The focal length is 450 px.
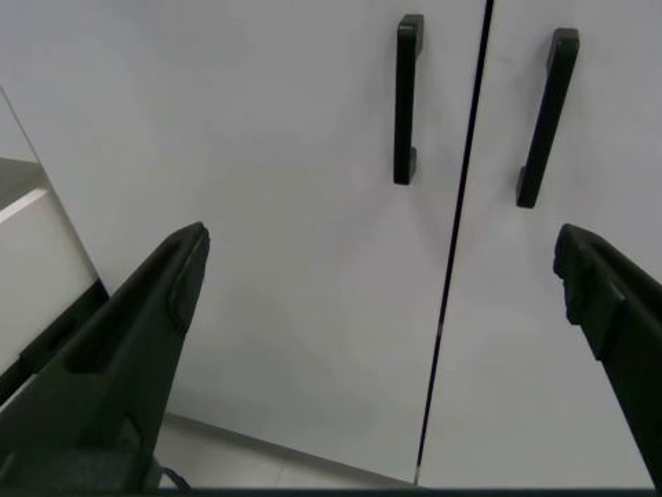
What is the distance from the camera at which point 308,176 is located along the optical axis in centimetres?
34.5

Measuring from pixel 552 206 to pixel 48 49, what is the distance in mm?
388

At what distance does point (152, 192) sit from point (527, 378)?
0.389 m

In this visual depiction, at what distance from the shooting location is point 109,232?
0.466 metres

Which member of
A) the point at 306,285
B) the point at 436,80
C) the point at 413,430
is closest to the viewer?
the point at 436,80

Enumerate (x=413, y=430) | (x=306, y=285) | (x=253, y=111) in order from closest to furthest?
(x=253, y=111) → (x=306, y=285) → (x=413, y=430)

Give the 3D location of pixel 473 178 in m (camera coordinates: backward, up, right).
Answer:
(-0.306, 0.048, 0.099)

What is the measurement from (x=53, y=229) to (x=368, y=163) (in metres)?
0.365

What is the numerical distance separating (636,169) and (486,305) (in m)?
0.157

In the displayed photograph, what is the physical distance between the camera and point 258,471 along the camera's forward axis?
684 millimetres

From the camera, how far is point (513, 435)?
1.586ft

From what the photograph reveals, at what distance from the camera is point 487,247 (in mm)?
339

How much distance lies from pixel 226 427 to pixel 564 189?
1.909 ft

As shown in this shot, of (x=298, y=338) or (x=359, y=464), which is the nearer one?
(x=298, y=338)

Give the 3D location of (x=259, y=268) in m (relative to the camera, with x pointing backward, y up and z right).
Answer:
(-0.428, -0.019, -0.067)

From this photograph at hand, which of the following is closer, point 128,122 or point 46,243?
point 128,122

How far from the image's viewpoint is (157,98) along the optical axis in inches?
13.49

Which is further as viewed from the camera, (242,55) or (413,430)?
(413,430)

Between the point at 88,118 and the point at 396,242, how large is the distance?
0.273 meters

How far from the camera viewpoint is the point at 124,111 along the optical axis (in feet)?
1.183

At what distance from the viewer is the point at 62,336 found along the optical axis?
521mm

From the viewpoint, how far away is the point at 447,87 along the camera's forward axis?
27.2cm

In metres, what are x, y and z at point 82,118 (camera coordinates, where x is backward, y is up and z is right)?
(-0.380, 0.108, -0.206)
